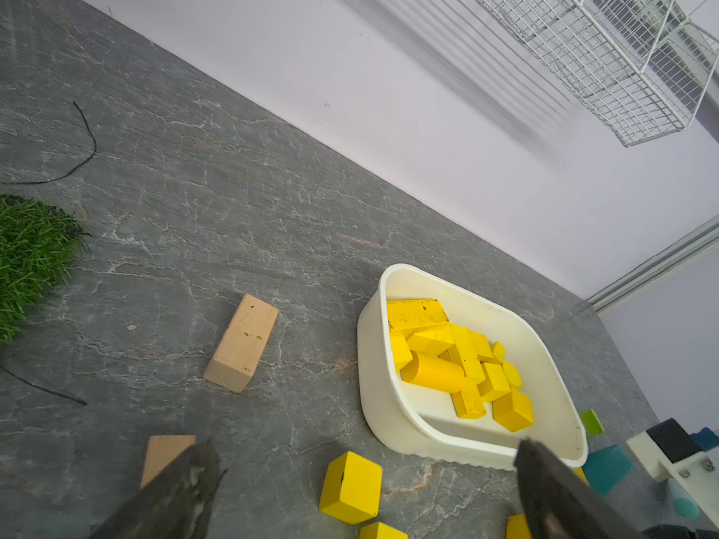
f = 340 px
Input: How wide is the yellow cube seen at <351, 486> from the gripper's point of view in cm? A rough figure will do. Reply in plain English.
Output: To fit around the yellow cube seen at <351, 486>, the fingers should spread 4 centimeters.
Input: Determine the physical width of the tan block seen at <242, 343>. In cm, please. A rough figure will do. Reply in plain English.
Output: Measured across, the tan block seen at <242, 343> comes to 3 centimeters.
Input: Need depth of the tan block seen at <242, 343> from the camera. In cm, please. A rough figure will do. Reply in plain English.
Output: Along the camera's viewing axis, the tan block seen at <242, 343> is 24 centimeters out.
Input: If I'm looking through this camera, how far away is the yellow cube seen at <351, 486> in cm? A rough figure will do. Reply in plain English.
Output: The camera sees the yellow cube seen at <351, 486> at a depth of 22 centimeters.
